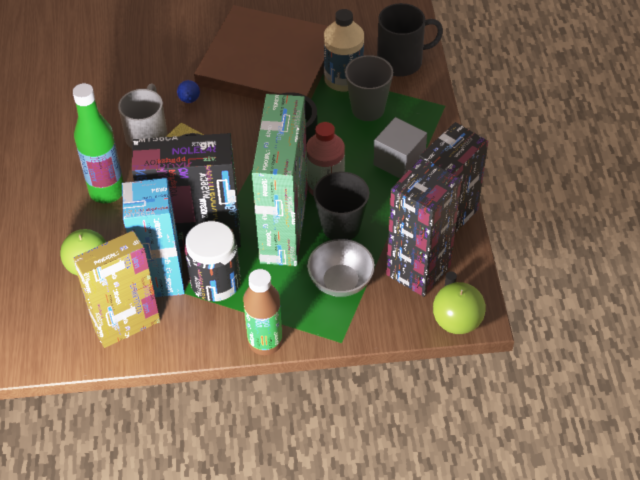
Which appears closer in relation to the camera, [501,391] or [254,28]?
[254,28]

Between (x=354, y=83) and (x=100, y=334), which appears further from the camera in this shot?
(x=354, y=83)

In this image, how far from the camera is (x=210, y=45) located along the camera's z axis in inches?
83.13

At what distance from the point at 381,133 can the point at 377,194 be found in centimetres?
10.1

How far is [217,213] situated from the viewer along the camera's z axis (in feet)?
5.88

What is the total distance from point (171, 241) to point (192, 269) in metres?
0.07

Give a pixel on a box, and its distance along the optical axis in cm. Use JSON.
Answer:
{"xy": [280, 179], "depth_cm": 167.8}

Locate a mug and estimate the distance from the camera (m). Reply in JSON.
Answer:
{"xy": [407, 44], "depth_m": 2.038}

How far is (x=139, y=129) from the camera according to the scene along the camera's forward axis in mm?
1950

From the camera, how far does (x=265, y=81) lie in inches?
80.83

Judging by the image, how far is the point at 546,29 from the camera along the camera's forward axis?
10.686 feet

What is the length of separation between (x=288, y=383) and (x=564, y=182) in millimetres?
890

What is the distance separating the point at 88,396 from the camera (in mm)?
2555

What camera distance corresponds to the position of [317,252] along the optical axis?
1.82m

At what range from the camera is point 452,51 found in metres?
3.21

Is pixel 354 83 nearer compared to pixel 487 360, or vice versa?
pixel 354 83

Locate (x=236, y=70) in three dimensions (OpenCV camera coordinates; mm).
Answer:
(-148, -301, 2071)

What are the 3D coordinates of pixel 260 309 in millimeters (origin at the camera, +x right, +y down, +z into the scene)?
(-84, 98, 1649)

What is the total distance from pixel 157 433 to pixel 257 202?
0.94m
